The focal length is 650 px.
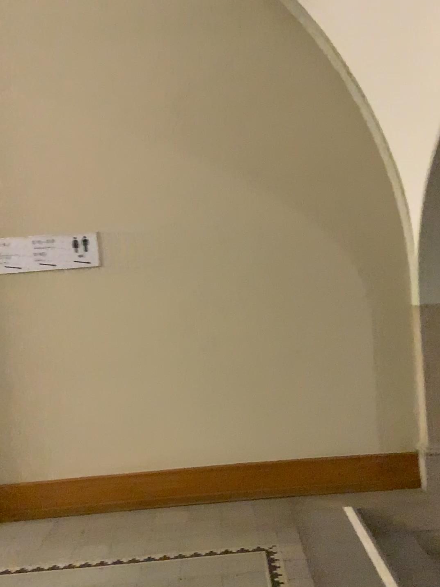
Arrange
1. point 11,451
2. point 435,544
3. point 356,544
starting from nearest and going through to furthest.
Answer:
point 356,544 < point 435,544 < point 11,451

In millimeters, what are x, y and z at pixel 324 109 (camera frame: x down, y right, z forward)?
(-1118, 640, 4009)

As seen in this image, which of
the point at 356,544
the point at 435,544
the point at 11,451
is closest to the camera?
the point at 356,544

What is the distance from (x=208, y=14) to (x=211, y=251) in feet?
4.67

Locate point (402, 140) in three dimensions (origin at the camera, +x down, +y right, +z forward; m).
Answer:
(-0.83, 0.99, 3.57)

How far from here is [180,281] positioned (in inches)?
159

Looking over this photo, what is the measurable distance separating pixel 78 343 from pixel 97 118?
54.3 inches

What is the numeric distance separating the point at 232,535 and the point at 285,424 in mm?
839

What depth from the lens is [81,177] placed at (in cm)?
402

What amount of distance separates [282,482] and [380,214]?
5.80ft

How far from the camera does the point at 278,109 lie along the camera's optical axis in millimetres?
4012

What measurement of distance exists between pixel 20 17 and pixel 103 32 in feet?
1.65

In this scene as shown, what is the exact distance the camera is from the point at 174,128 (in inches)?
158

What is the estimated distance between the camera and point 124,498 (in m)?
4.03

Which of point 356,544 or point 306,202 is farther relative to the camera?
point 306,202

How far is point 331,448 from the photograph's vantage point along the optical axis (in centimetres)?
408

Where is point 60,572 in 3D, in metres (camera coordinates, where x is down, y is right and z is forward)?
(1.38, -0.79, 3.21)

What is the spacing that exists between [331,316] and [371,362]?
385 mm

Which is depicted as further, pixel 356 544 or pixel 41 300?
pixel 41 300

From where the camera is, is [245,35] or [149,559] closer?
[149,559]

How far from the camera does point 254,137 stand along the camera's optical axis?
4.02m

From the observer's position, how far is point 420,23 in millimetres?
2991

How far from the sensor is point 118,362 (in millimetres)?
4067
